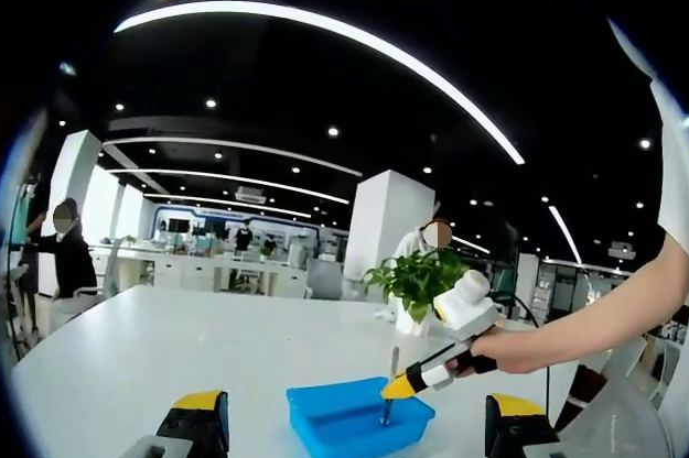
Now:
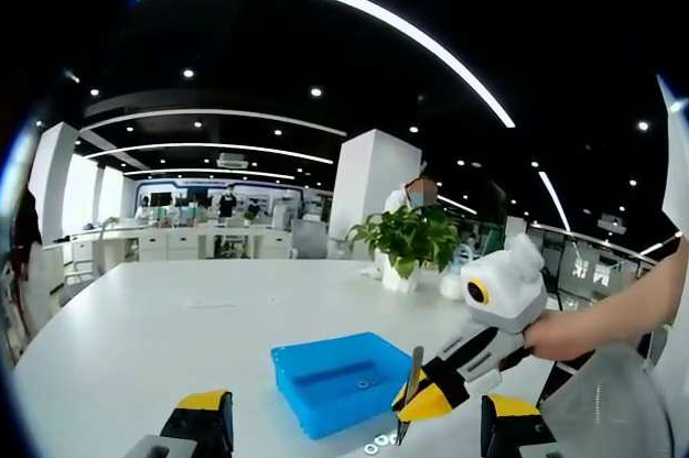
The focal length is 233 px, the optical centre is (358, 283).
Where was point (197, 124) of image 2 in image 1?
[218, 156]
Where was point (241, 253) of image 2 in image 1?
[256, 288]
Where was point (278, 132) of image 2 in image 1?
[296, 170]
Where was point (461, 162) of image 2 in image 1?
[473, 201]
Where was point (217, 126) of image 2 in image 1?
[237, 159]
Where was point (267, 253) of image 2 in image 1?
[281, 291]
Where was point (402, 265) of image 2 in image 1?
[416, 309]
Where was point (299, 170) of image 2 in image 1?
[315, 208]
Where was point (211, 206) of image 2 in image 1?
[228, 238]
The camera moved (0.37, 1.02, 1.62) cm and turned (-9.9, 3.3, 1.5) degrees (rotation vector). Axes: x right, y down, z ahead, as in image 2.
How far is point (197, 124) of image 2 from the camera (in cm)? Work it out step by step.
Match in image 1: (218, 156)
Lens distortion: too large to triangulate
Depth ≈ 248.6 cm
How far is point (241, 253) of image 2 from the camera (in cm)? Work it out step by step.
Match in image 1: (256, 288)
Lens distortion: too large to triangulate
Depth ≈ 401.0 cm
